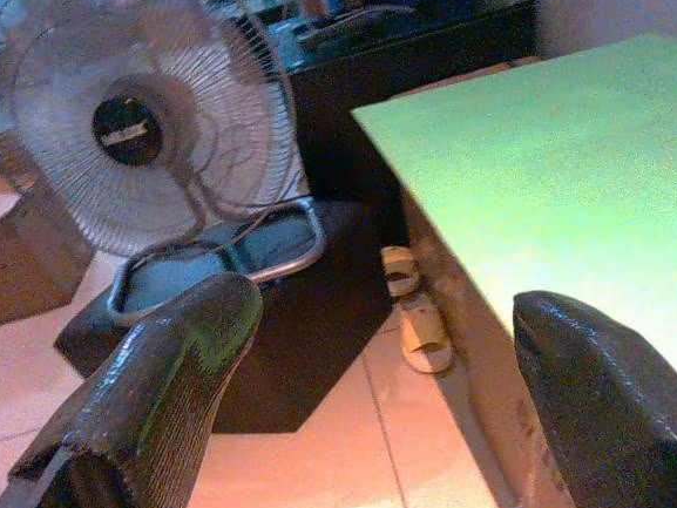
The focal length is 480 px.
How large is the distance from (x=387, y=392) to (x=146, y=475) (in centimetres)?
87.7

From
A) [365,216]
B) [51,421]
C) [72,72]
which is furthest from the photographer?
[365,216]

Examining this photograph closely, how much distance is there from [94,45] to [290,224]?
1.341 feet

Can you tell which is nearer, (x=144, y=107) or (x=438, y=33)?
(x=144, y=107)

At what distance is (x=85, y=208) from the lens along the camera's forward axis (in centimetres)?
71.1

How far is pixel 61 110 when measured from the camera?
0.626 m

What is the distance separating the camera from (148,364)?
2.64 inches

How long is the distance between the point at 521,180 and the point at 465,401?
1.797 feet

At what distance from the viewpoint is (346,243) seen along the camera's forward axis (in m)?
0.849

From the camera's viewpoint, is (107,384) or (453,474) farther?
(453,474)

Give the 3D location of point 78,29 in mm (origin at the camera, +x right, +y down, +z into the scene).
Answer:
(-324, -279, 594)

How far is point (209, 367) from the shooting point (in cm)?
8.0

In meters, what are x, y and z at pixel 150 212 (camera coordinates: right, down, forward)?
(-0.301, -0.065, 0.763)

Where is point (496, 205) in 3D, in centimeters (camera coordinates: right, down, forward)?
(13.1, -3.9, 39.5)

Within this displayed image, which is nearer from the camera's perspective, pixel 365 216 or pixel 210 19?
pixel 210 19

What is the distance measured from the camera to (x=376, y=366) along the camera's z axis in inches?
37.31

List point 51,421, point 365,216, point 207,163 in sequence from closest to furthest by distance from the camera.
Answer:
point 51,421, point 207,163, point 365,216

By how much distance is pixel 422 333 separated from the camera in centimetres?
92.7

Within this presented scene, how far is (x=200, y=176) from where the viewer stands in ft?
2.509

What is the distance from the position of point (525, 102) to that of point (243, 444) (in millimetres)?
742

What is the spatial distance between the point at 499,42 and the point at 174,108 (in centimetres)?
62.8

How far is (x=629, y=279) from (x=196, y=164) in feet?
2.039

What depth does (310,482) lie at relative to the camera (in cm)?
80.3
